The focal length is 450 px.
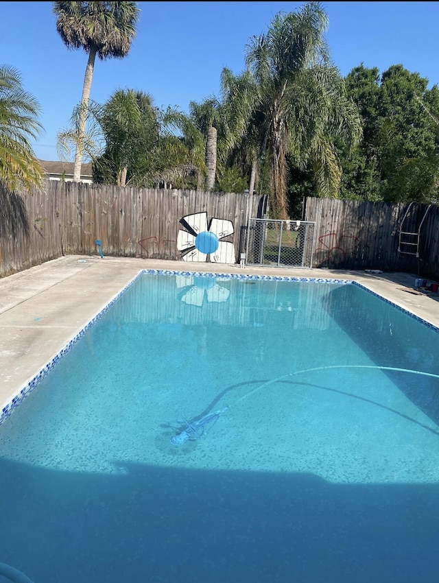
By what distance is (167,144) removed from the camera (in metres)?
14.8

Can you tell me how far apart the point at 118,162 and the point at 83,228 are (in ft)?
9.23

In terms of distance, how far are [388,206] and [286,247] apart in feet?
13.5

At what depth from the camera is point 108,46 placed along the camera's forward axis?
56.2 ft

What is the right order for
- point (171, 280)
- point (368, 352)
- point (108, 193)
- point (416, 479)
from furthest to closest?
1. point (108, 193)
2. point (171, 280)
3. point (368, 352)
4. point (416, 479)

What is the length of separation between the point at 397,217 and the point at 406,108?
14.2 m

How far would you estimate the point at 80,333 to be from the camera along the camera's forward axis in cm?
617

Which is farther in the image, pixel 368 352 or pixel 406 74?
pixel 406 74

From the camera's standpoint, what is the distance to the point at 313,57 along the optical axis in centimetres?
1433

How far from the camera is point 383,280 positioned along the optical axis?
38.9 ft

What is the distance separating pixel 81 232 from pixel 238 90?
275 inches

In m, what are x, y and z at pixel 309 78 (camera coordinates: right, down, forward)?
(2.89, -6.82, 14.33)

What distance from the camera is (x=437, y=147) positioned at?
21.6 m

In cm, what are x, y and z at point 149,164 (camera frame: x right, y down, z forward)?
(-232, -422, 1491)

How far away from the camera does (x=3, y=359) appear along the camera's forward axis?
4969 mm

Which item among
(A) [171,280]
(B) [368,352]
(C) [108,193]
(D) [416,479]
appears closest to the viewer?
(D) [416,479]

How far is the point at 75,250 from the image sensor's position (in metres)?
13.5

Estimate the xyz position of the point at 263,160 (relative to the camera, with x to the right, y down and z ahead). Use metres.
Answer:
(1.77, -5.26, 17.92)

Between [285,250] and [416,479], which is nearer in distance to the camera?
[416,479]

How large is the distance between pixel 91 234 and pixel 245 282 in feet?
17.0

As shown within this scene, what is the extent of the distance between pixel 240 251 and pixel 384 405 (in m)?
9.06

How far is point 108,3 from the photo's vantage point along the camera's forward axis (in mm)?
16641
